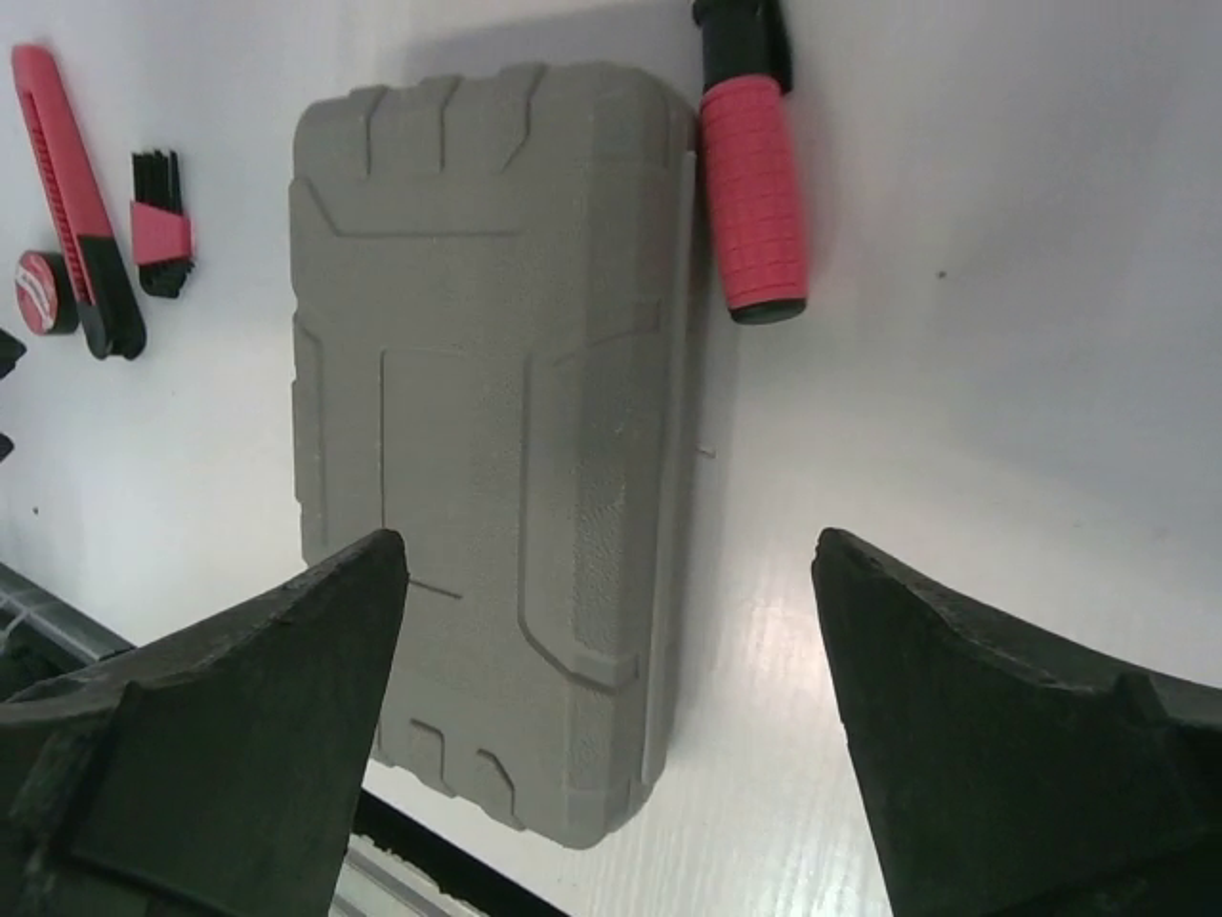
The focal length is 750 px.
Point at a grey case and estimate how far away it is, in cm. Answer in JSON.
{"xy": [493, 228], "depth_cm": 17.8}
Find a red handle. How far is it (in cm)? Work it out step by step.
Position in the image: (749, 151)
Opposite edges: (736, 76), (771, 320)
Size in the image = √((771 - 736)² + (320 - 76)²) = 246 px
Real size ≈ 5.7 cm
Distance from the camera = focal length × real size / size in the image = 750 × 5.7 / 246 = 17.4 cm
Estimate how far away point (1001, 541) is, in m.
0.173
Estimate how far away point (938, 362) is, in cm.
17.4
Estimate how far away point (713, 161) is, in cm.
17.5
